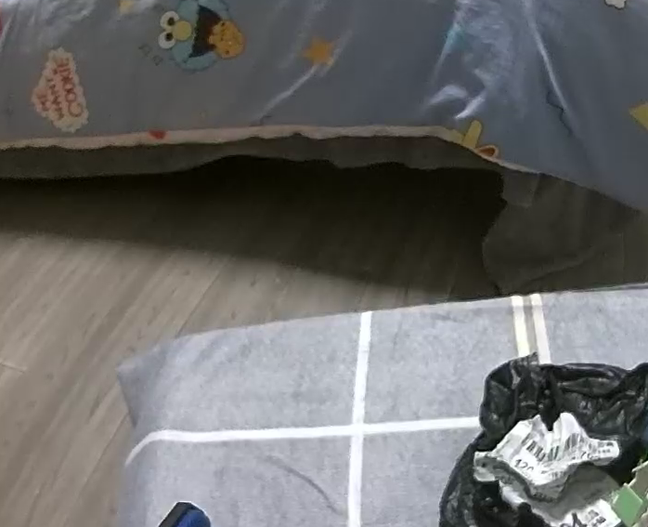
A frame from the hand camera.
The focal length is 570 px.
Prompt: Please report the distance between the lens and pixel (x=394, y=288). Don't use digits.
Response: seventy-nine centimetres

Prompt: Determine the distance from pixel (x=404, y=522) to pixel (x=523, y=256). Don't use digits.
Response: fifty-three centimetres

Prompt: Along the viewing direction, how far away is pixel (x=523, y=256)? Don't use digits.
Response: seventy-five centimetres

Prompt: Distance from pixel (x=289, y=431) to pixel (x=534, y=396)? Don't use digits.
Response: sixteen centimetres

